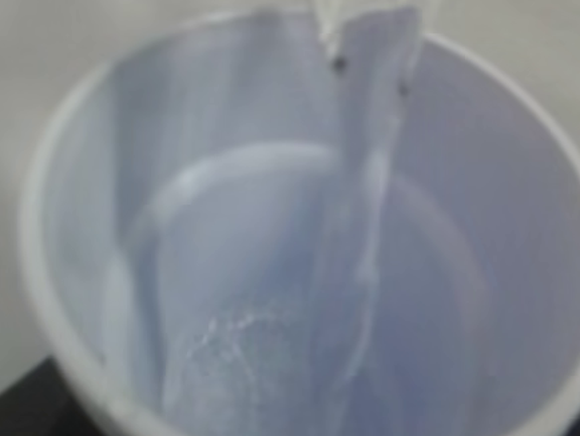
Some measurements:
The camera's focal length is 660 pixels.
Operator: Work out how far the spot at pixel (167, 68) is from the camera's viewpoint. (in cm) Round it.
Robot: Close to 10 centimetres.
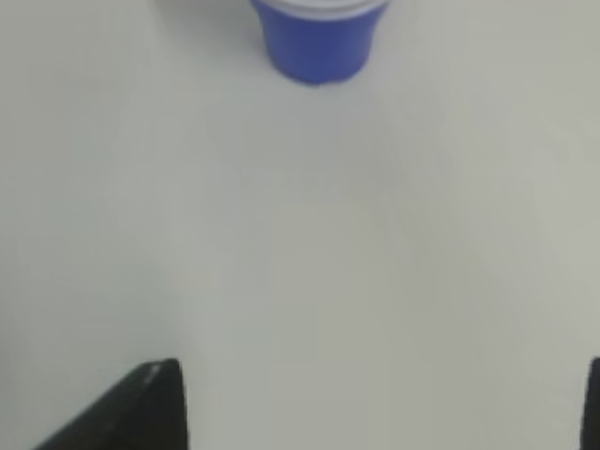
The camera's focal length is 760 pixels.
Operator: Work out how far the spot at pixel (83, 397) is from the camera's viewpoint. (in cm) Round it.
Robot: Close to 32 centimetres.
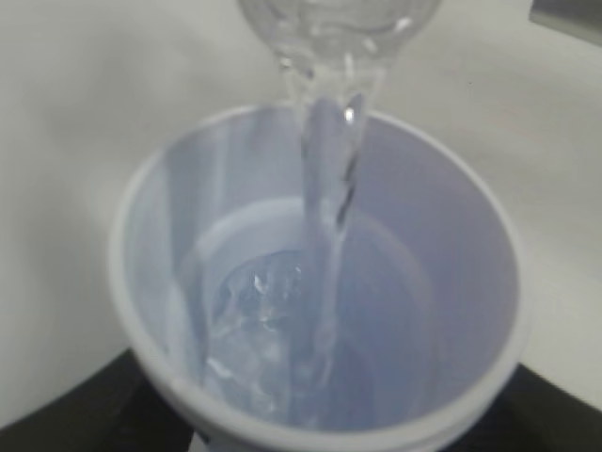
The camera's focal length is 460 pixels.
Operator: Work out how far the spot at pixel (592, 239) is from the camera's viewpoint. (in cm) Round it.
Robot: Close to 23 centimetres.
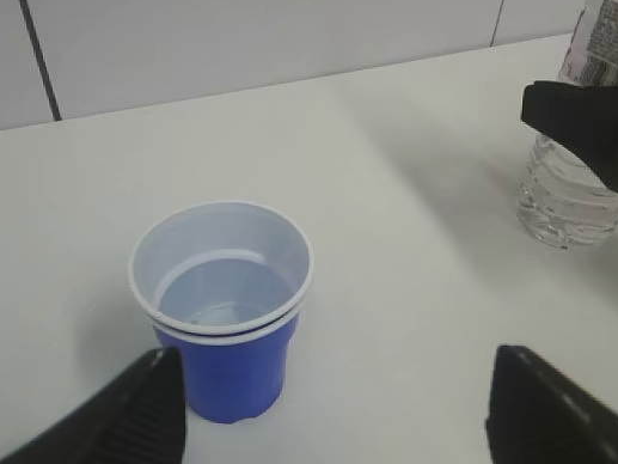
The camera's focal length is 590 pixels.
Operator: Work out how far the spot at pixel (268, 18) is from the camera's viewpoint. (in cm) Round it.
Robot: Close to 45 centimetres.
